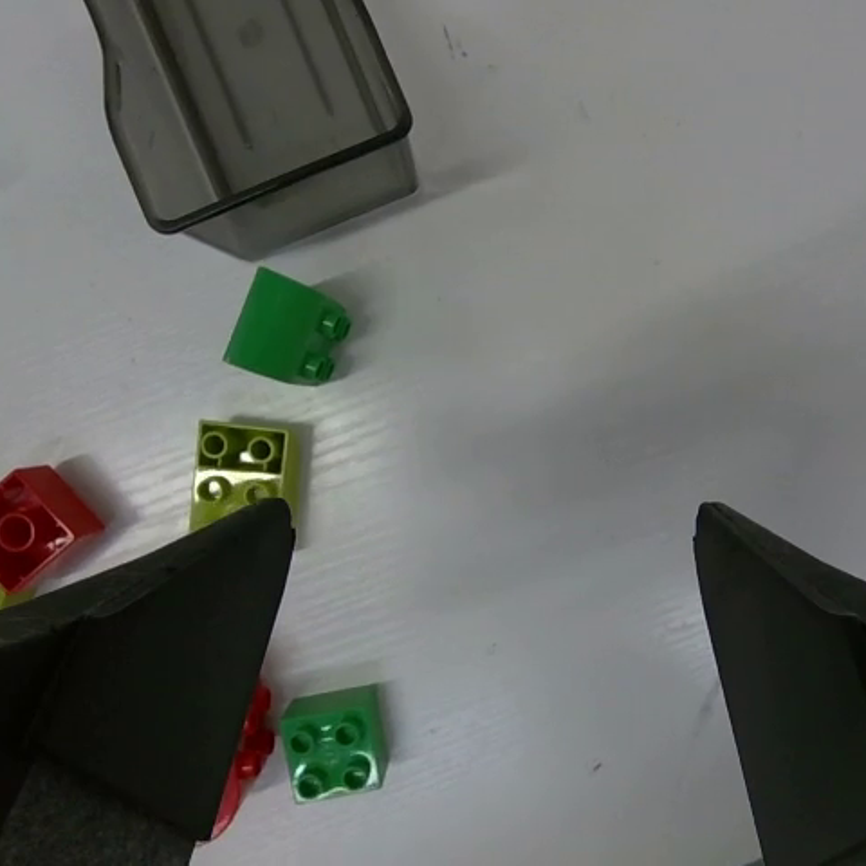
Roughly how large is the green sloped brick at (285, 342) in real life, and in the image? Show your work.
True span ≈ 3.1 cm
Opposite edges: (272, 377), (308, 287)
Span in the image = √((308 - 272)² + (377 - 287)²) = 97 px
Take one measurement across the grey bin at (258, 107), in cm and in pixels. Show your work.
True span ≈ 8.3 cm
Opposite edges: (110, 129), (408, 129)
Span in the image = 408 - 110 = 298 px
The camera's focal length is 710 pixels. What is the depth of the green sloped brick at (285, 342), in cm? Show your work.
Depth = focal length · true span / span in the image = 710 · 3.1 / 97 = 22.7 cm
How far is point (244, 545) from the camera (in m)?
0.13
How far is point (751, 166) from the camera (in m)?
0.27
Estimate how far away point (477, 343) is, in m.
0.26
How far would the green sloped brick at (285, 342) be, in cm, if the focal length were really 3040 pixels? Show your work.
Depth = focal length · true span / span in the image = 3040 · 3.1 / 97 = 97.2 cm
